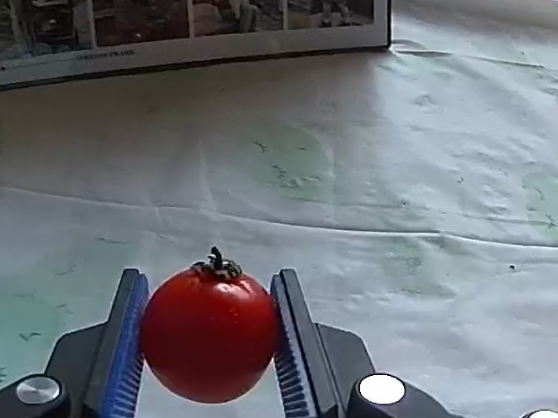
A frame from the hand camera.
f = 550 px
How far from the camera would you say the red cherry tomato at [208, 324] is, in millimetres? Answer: 99
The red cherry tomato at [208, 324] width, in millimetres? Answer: 27
